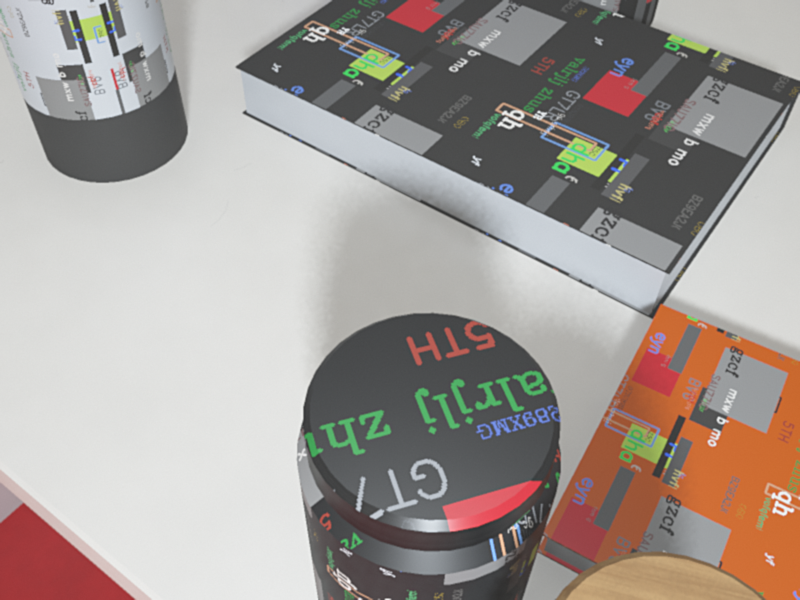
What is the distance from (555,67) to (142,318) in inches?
9.83

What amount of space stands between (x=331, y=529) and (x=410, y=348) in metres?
0.053

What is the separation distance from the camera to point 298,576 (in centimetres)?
30.8

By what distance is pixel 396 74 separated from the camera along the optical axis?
0.453m

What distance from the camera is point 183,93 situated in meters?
0.491

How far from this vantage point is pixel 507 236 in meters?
0.413

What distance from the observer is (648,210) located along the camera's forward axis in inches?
15.30

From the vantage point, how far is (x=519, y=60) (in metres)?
0.463

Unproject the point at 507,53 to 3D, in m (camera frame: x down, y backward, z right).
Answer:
(-0.134, -0.467, 0.058)

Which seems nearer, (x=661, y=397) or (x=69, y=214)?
(x=661, y=397)

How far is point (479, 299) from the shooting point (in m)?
0.394

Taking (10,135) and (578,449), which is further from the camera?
(10,135)

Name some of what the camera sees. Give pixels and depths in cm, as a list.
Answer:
- jar (427, 462): 21.5 cm

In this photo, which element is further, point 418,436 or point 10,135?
point 10,135

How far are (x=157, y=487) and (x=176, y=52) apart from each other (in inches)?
11.49

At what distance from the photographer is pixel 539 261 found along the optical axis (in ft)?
1.341

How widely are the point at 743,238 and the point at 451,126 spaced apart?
0.153 metres

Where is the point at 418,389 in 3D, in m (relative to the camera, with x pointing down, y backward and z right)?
(0.024, -0.229, 0.005)
